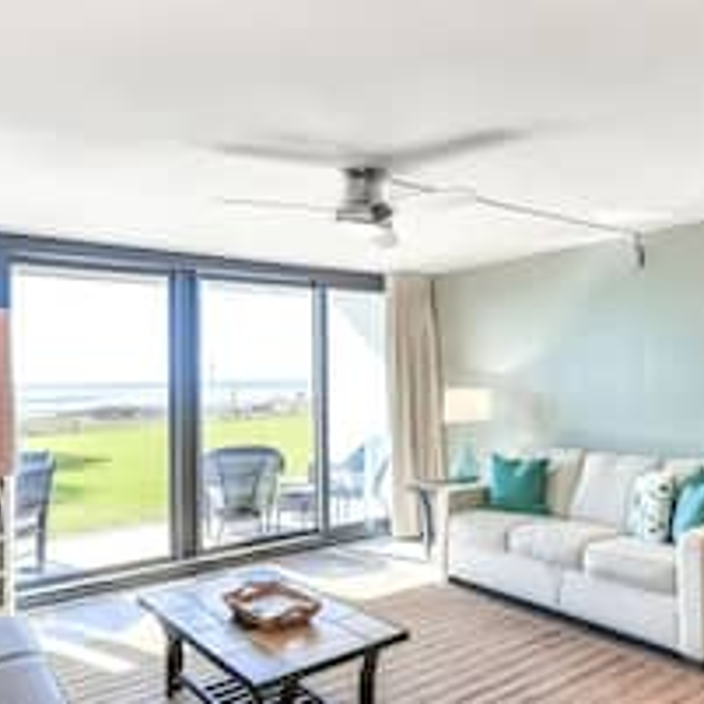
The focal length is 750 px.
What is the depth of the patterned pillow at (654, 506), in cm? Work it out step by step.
Edges: (659, 470), (650, 541)
Real span ~ 38.0 cm
Span in pixels = sqrt((659 - 650)**2 + (541 - 470)**2) = 72 px
Distance = focal length * real span / span in pixels = 750 * 38.0 / 72 = 395.8 cm
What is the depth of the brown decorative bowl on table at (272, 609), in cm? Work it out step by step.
Edges: (225, 603), (320, 603)
Real span ~ 37.8 cm
Span in pixels = 320 - 225 = 95 px
Distance = focal length * real span / span in pixels = 750 * 37.8 / 95 = 298.4 cm
